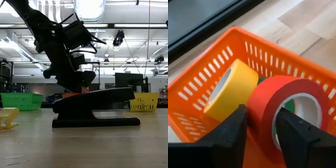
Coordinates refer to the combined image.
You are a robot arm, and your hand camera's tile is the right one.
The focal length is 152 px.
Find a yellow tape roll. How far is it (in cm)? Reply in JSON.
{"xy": [232, 88], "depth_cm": 13.0}
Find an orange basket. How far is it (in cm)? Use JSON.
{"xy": [190, 101], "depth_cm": 16.5}
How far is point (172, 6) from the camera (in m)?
2.036
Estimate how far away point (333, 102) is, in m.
0.128
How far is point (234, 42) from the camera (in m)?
0.170
